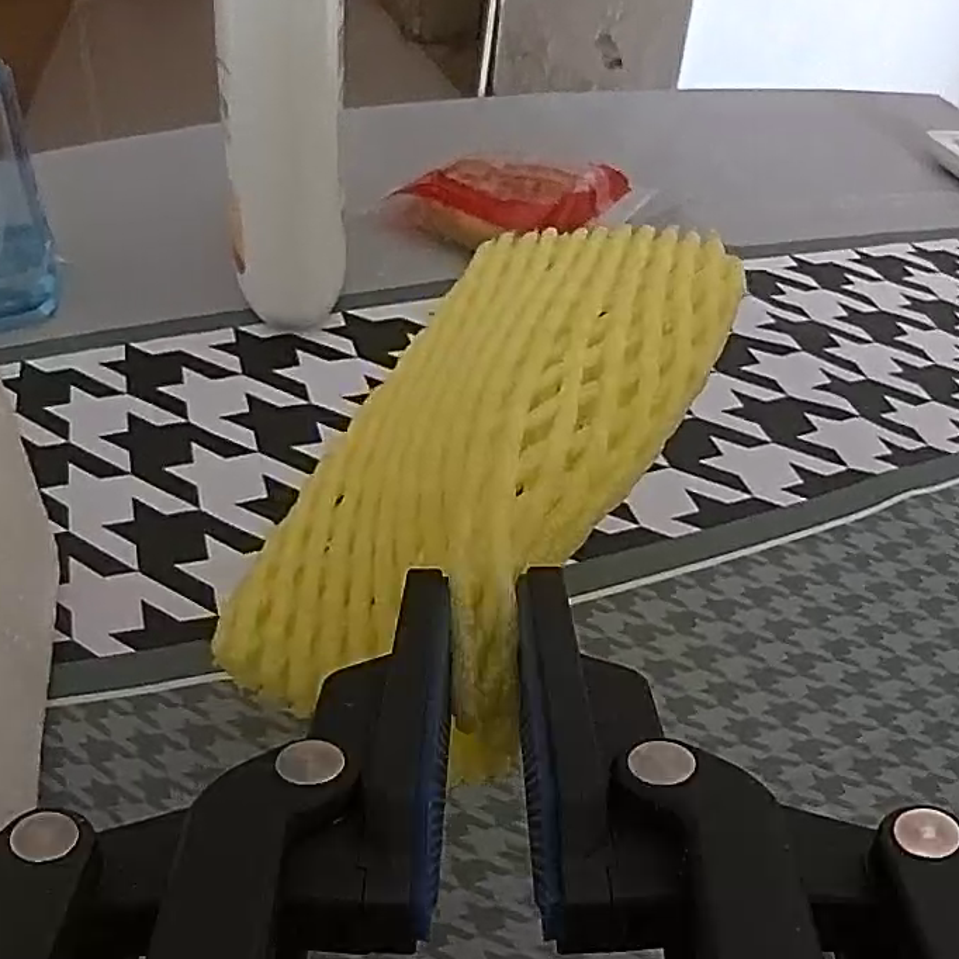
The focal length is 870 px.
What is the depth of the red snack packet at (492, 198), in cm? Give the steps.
Physical size ≈ 8.4 cm
Endpoints: (406, 213), (626, 175)
Size in pixels = √((626 − 406)² + (213 − 175)²) = 223 px
Distance from the camera = focal length × physical size / size in pixels = 870 × 8.4 / 223 = 32.8 cm
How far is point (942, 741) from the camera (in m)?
0.171
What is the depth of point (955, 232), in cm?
37.0
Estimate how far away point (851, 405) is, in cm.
26.4
